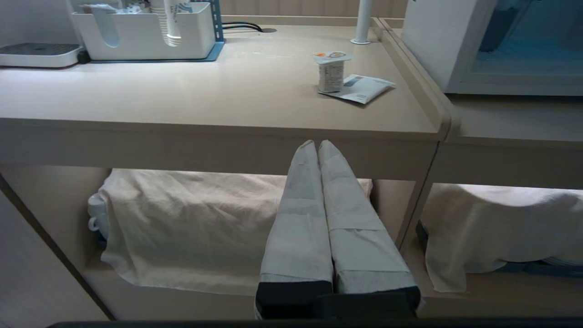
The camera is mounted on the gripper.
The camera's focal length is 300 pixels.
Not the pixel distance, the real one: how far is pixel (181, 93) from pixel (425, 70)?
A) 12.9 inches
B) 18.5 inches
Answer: B) 18.5 inches
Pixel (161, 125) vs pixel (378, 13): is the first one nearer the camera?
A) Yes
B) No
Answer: A) Yes
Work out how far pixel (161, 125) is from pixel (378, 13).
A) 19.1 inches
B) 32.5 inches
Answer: B) 32.5 inches
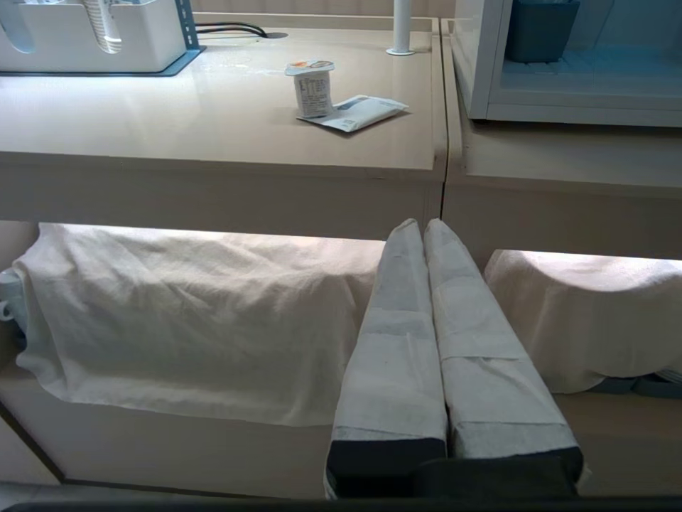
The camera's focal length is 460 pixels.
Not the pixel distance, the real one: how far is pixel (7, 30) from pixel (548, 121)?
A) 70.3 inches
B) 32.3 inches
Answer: B) 32.3 inches
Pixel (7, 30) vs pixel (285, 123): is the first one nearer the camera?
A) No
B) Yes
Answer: A) No
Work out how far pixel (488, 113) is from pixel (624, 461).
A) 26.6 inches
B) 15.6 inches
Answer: A) 26.6 inches
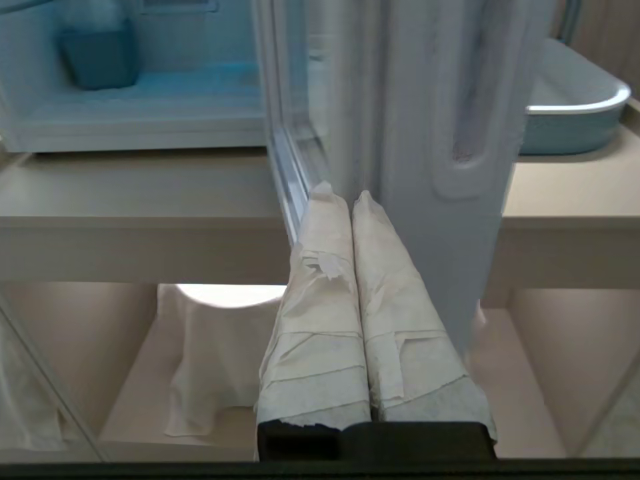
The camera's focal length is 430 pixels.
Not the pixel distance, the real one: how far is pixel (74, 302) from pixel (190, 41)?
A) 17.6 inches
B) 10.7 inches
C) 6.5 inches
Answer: A) 17.6 inches
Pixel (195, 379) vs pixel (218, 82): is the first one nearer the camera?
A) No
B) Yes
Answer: A) No
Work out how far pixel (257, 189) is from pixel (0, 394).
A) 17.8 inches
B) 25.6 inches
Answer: B) 25.6 inches
